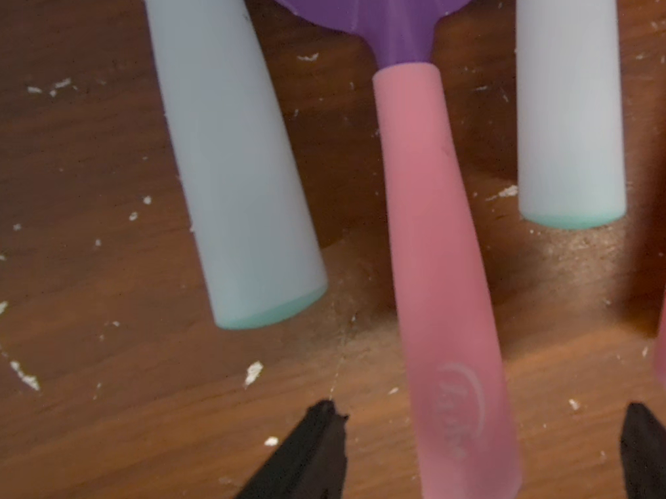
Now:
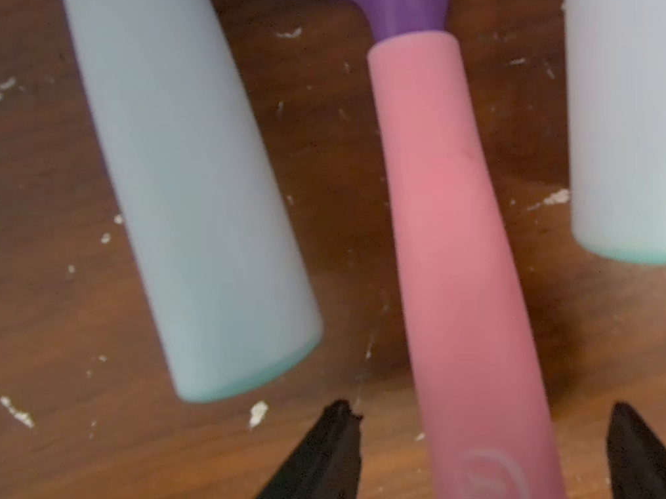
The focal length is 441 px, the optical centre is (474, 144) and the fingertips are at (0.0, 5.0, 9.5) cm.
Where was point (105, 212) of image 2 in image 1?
[136, 193]
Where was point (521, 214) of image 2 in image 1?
[482, 204]
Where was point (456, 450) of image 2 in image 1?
[431, 365]
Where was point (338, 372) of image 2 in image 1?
[326, 334]
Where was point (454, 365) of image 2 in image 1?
[431, 301]
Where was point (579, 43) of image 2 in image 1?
[526, 76]
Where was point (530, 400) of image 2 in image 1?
[486, 331]
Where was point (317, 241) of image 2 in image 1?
[321, 220]
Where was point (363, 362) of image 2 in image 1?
[348, 324]
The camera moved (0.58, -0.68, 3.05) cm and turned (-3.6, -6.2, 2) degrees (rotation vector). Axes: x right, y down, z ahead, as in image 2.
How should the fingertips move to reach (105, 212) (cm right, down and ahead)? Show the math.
Match in image 1: (136, 193)
Lens distortion: small
Without the rotation = (136, 193) rotated by (3.6, 6.2, -2) degrees = (209, 173)
Shift in x = 209 - 105 = 104 px
Pixels from centre = 209 - 474 = -265 px
Depth = (focal length * move right - pixels from centre * move ahead) / shift = (441 * 0.58 - (-265) * 3.05) / 104 = (255.78 - (-808.25)) / 104 = 1064.03 / 104 = 10.2 cm
Right of the camera ~ -8.5 cm
Down from the camera ~ 1.4 cm
Offset = (right, down, depth) - fingertips = (-8.5, 1.4, 10.2) - (0.0, 5.0, 9.5) = (-8.5, -3.6, 0.7) cm
Between the fingers? no
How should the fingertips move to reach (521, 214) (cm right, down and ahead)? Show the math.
Match in image 1: (482, 204)
Lens distortion: small
Without the rotation = (482, 204) rotated by (3.6, 6.2, -2) degrees = (531, 175)
Shift in y = 175 - 214 = -39 px
Pixels from centre = 175 - 144 = 31 px
Depth = (focal length * move down - pixels from centre * move ahead) / shift = (441 * (-0.68) - 31 * 3.05) / (-39) = (-299.88 - 94.55) / (-39) = -394.43 / (-39) = 10.1 cm
Right of the camera = (x - centre x) * depth / focal length = (521 - 474) * 10.1 / 441 = 1.1 cm
Down from the camera = (y - centre y) * depth / focal length = (214 - 144) * 10.1 / 441 = 1.6 cm
Offset = (right, down, depth) - fingertips = (1.1, 1.6, 10.1) - (0.0, 5.0, 9.5) = (1.1, -3.4, 0.6) cm
Between the fingers? no
